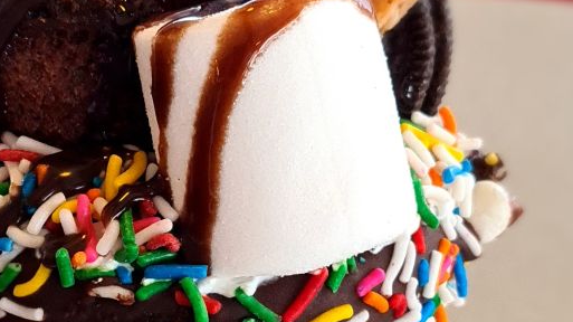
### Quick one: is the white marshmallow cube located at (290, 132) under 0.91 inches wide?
no

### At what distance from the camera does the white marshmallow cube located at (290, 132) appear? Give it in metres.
0.271 metres

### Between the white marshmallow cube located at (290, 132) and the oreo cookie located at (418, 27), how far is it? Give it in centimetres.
5.0 centimetres

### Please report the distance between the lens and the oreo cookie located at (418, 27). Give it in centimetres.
30.7 centimetres

